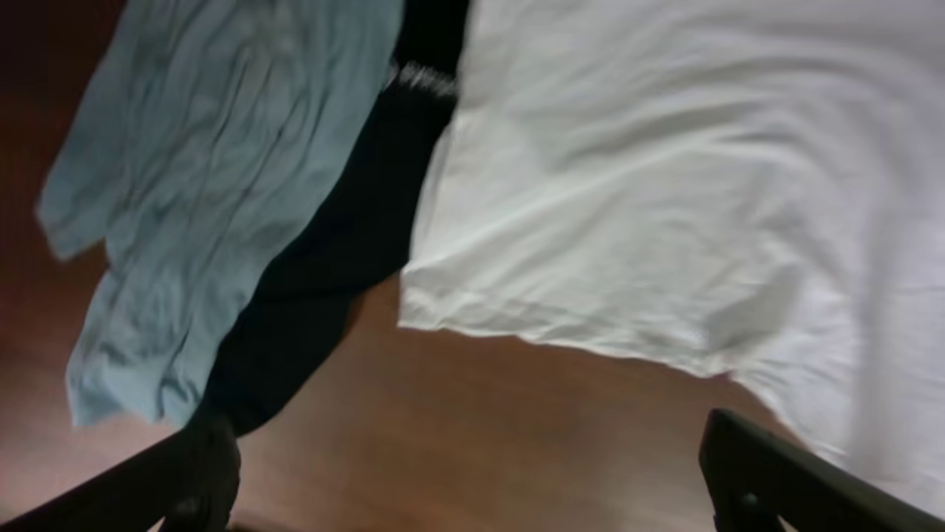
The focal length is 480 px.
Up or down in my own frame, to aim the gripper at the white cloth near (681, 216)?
down

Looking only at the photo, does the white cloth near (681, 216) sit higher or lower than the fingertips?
higher

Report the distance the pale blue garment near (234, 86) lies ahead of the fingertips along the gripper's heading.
0.323 m

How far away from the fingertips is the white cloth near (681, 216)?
0.335 m

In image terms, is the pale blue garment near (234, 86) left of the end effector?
yes

